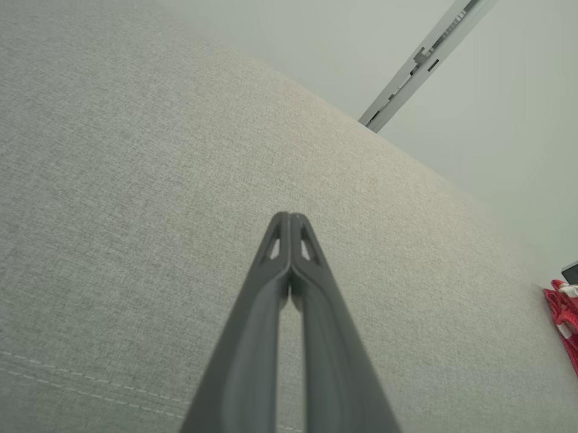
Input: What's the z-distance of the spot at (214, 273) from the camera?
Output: 197 mm, roughly.
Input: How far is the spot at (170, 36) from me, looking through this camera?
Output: Approximately 346 mm.
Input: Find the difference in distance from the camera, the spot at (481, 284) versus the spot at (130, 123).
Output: 135 mm, approximately.
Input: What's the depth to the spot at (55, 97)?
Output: Somewhere near 205 mm.
